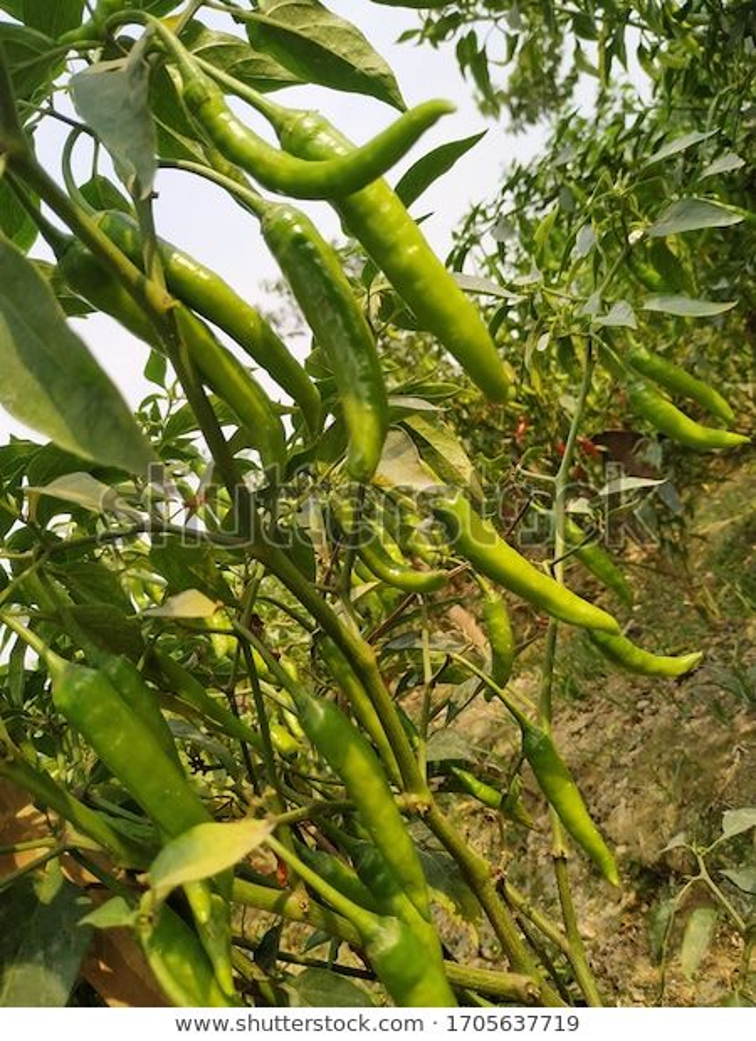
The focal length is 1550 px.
[request] From the camera's point of view, is the green leaf at (121, 116) or the plant stem at (550, 682) farther away?
A) the green leaf
B) the plant stem
[reply] B
[request] What's the camera's distance to the green chili pepper at (141, 781)?
A) 45.7 centimeters
B) 85.1 centimeters
C) 24.5 centimeters
[reply] A
[request] Distance from camera: which is greater, the spot at pixel (491, 371) or the spot at pixel (753, 880)?
A) the spot at pixel (491, 371)
B) the spot at pixel (753, 880)
[reply] B
[request] Estimate how far from the lens the spot at pixel (93, 440) is.
A) 38.3 centimeters
B) 63.3 centimeters
[reply] A
[request] the depth at the spot at pixel (190, 292)?
A) 89.2 centimeters
B) 45.5 centimeters
C) 342.2 centimeters
D) 174.7 centimeters
[reply] B
